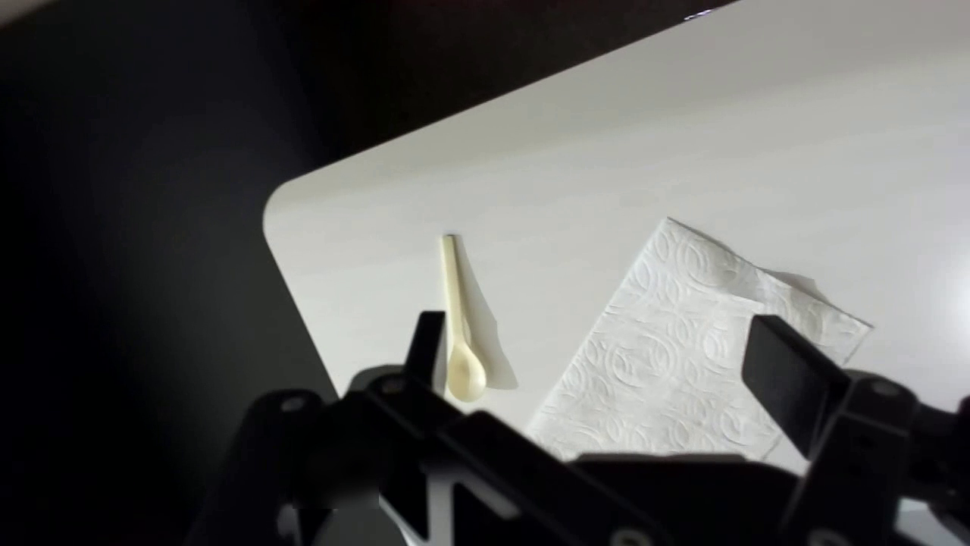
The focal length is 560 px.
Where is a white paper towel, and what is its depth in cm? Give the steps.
Location: (648, 396)
Edges: (599, 317), (779, 433)
Apparent size = √((779 - 599)² + (433 - 317)²) = 214 px
Actual size ≈ 17.6 cm
Depth = focal length · actual size / apparent size = 560 · 17.6 / 214 = 46.1 cm
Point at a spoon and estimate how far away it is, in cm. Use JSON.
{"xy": [466, 370], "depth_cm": 48.1}
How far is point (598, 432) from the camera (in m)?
0.479
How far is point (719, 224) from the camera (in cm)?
41.5
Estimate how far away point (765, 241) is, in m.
0.413
